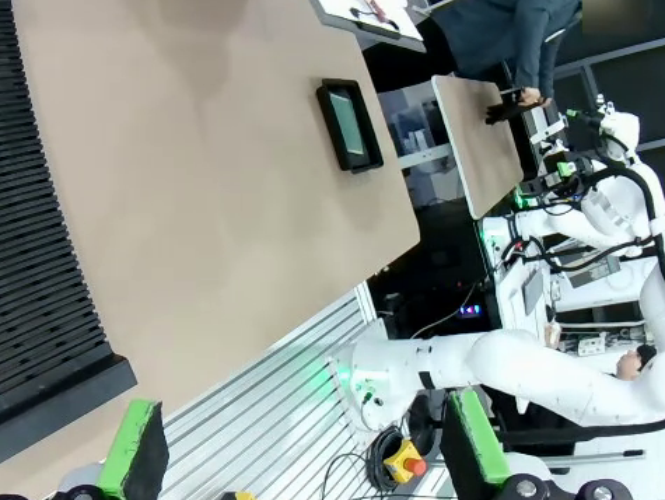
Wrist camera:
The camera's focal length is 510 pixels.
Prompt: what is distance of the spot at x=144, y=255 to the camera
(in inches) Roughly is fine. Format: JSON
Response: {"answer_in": 22}

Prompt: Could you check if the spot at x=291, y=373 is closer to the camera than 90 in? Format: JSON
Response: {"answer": true}

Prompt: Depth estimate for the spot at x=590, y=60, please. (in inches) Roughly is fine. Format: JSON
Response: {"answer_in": 159}

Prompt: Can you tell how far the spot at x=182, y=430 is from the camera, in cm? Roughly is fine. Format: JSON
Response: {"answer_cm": 72}

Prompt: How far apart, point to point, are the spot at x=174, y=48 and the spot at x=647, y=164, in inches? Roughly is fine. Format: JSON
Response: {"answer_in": 184}

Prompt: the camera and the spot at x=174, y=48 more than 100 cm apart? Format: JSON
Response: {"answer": false}

